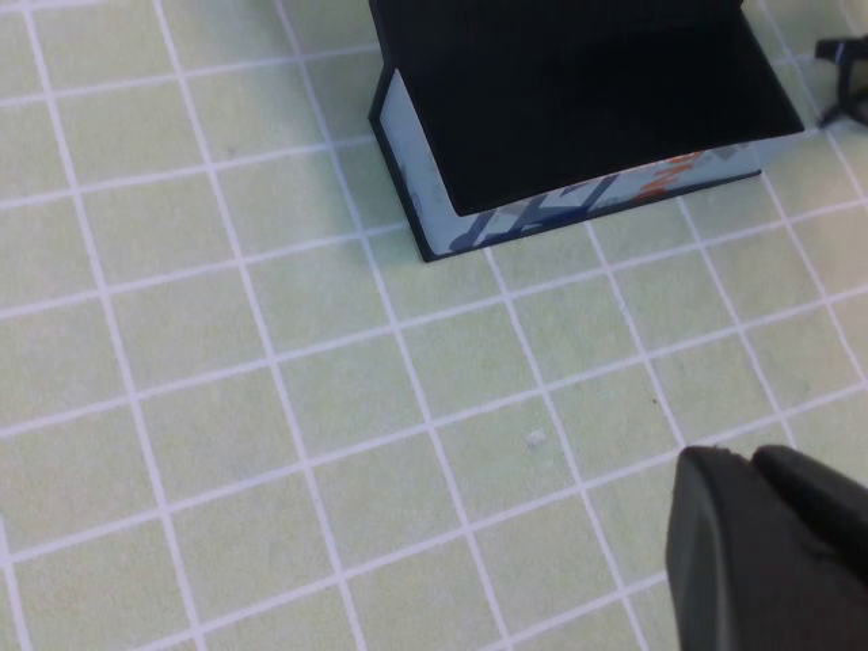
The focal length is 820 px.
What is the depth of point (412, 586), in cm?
28.5
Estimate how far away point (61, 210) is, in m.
0.30
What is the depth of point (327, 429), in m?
0.30
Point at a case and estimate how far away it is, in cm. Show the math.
Location: (585, 95)
Opposite edges: (375, 137), (754, 36)
Apparent span = sqrt((754 - 375)^2 + (137 - 36)^2) = 392 px
Physical span ≈ 16.5 cm
Distance = focal length * physical span / apparent span = 820 * 16.5 / 392 = 34.5 cm
